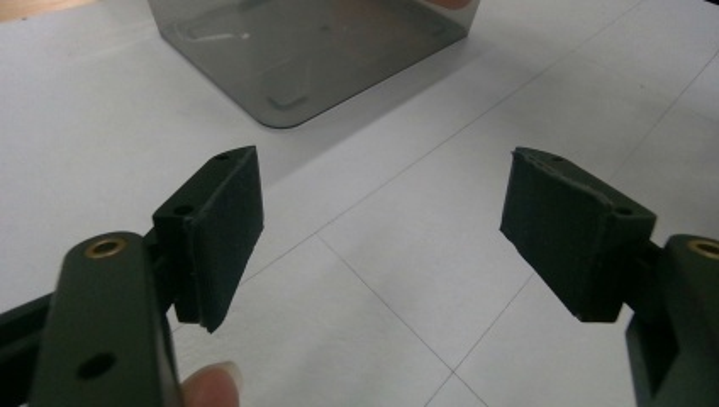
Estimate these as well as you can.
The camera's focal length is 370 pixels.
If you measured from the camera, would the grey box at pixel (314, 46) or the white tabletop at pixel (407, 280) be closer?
the white tabletop
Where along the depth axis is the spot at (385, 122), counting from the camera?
around 251mm
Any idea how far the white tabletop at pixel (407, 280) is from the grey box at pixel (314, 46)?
around 210mm
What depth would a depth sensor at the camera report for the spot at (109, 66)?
around 260mm
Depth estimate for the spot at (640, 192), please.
around 235mm
